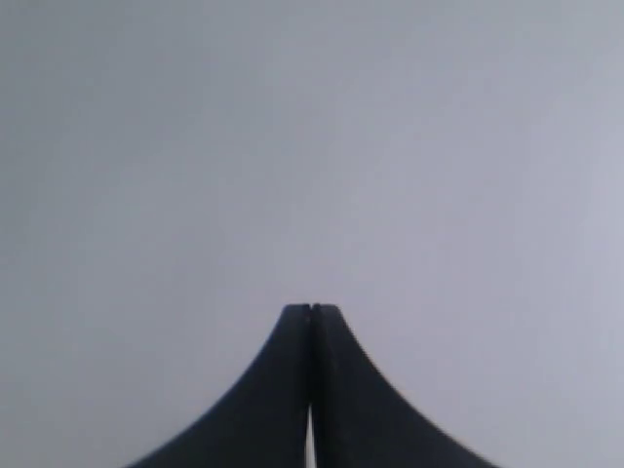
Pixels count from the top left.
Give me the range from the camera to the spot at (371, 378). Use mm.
83

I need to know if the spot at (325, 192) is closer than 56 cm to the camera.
Yes.

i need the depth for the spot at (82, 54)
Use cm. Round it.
42

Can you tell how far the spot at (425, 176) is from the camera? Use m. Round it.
0.41

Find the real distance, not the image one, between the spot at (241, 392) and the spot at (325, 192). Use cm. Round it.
34

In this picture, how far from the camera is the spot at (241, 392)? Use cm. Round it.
8

